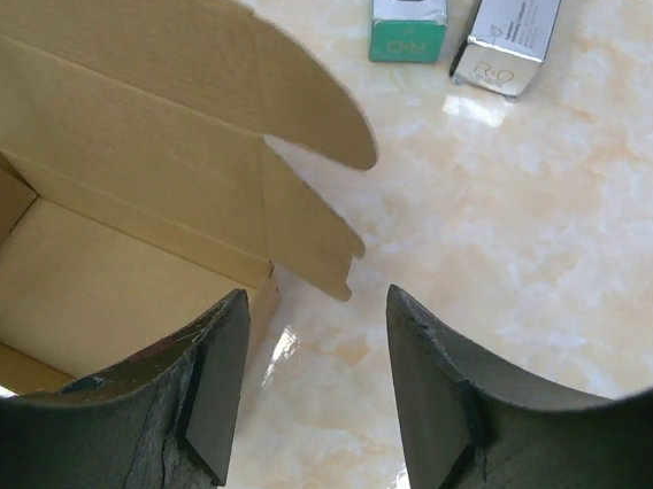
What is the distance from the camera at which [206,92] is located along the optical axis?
5.47 inches

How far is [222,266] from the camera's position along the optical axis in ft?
0.872

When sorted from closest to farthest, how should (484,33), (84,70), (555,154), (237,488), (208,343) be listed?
(208,343), (84,70), (237,488), (484,33), (555,154)

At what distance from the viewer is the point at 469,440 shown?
0.218ft

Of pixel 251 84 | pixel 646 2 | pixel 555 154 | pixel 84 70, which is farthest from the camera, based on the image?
pixel 646 2

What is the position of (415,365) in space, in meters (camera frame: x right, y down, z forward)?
(0.020, 0.028, 0.103)

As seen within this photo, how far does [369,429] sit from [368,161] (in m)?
0.173

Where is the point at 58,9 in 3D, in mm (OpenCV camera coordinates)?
(-82, -72, 136)

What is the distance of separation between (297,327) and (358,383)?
1.88 inches

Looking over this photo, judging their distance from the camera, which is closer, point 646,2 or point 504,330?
point 504,330

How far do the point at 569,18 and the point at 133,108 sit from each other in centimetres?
31.2

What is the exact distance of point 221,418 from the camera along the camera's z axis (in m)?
0.104

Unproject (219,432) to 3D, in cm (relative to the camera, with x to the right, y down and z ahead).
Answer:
(-2.4, 4.3, 10.3)

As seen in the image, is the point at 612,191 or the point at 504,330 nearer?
the point at 504,330

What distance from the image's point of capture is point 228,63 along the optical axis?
0.124m

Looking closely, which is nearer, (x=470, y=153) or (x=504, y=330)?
(x=504, y=330)

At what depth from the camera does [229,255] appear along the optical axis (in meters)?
0.247

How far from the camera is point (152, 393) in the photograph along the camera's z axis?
0.070 m

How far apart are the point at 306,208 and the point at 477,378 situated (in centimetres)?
10.4

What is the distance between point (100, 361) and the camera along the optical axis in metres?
0.264

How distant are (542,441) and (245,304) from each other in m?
0.099

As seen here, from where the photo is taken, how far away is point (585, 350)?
259 mm

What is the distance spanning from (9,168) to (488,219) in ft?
0.953
